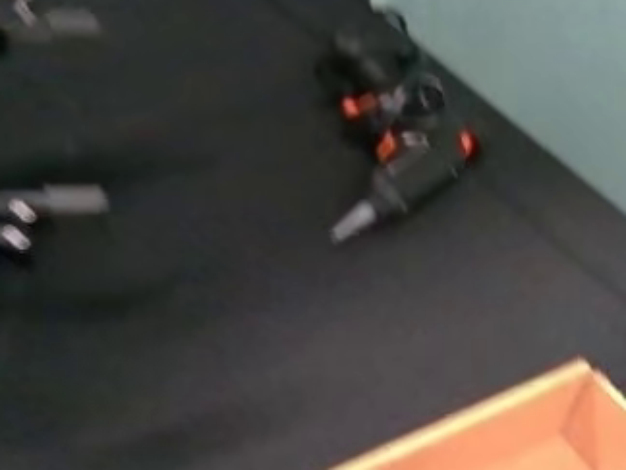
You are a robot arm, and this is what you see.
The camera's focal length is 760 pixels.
<question>What's the straight distance from the point at (284, 207) over to the point at (257, 151) (m)? Digits only.</question>
<answer>0.049</answer>
<question>What is the depth value of the point at (101, 440) (m)? Digits only.</question>
<answer>0.292</answer>
<question>How much distance separates the camera from the point at (182, 86) (m)? Digits only.</question>
<answer>0.477</answer>
<question>Depth reading at the point at (257, 151) (m)? Digits only.</question>
<answer>0.434</answer>
<question>Which of these two is further from the camera: the point at (284, 207), the point at (259, 28)?</question>
<answer>point at (259, 28)</answer>
<question>Guess how far the point at (561, 219) is from the lens. Use m. Digits only.</question>
<answer>0.407</answer>
